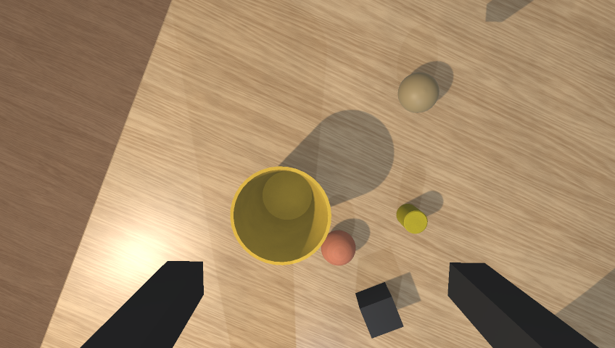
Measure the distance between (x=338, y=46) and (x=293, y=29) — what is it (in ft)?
0.17

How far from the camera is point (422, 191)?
432 millimetres

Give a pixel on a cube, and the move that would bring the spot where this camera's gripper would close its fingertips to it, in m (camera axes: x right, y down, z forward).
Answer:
(378,310), offset (0.072, 0.113, 0.269)

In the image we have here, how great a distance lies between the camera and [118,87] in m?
1.21

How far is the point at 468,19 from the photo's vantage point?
1.334 feet

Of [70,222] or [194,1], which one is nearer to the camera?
[194,1]

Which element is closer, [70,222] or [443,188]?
[443,188]

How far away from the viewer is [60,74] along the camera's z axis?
3.964 feet

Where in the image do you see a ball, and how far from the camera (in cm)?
(339,248), 40.1 cm

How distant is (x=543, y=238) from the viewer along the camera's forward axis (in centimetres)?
43.9

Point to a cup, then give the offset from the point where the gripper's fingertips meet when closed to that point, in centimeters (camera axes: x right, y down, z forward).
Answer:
(281, 215), offset (-3.9, 0.9, 29.0)

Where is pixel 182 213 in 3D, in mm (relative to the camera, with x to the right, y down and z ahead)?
(-149, 47, 437)

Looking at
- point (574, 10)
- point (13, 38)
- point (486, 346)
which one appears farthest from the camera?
point (13, 38)

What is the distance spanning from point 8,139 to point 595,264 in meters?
1.59

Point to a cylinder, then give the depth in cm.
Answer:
[412,218], 39.9 cm

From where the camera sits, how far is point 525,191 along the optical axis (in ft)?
1.42

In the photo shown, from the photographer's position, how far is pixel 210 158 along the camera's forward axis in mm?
428

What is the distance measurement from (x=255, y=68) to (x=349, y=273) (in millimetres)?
265

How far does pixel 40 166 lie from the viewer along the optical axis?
1.25m

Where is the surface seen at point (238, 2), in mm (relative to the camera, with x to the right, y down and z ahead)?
(-76, -189, 405)

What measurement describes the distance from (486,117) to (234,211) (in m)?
0.30
